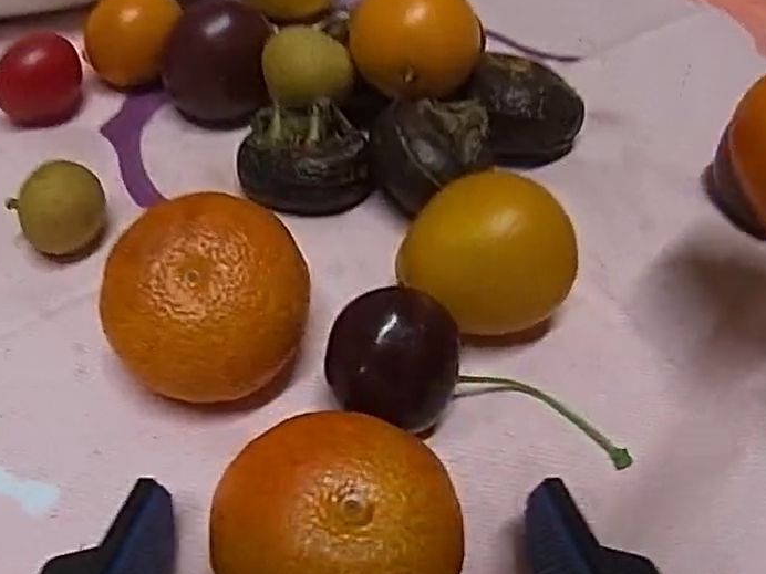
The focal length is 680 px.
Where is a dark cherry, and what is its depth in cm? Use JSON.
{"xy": [393, 356], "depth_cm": 12.8}
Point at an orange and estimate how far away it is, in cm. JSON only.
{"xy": [338, 536], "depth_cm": 9.7}
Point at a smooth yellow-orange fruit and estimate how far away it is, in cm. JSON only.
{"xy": [487, 251], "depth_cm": 13.9}
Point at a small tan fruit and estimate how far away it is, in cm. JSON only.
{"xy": [61, 207], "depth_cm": 15.5}
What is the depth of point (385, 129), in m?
0.168
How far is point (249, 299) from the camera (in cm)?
12.8
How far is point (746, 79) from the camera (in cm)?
24.6
